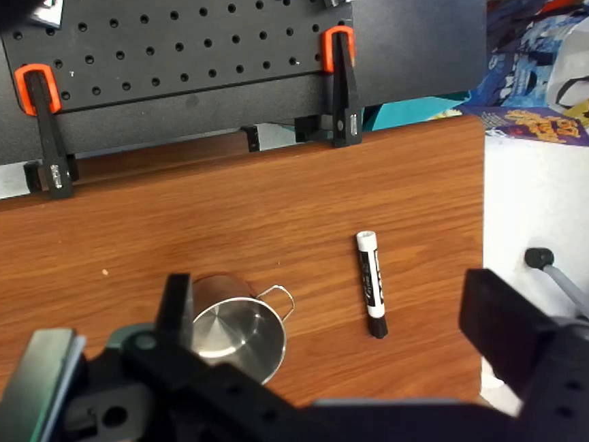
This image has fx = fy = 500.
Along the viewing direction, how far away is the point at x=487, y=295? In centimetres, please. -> 15.3 centimetres
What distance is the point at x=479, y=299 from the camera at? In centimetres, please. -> 15.7 centimetres
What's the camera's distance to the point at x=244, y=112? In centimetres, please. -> 47.3 centimetres
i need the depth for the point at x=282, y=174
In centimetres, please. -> 48.7 centimetres
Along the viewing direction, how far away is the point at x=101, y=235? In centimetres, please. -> 43.6 centimetres
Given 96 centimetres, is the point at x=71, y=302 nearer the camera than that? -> Yep
